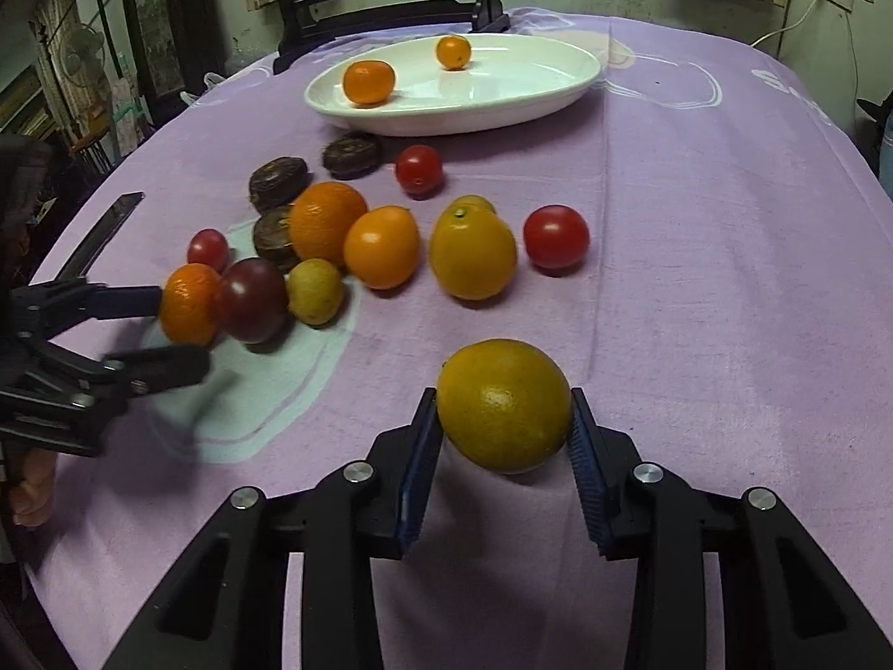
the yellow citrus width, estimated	0.035 m
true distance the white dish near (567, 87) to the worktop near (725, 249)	0.145 m
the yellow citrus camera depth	0.094 m
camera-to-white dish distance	0.230 m
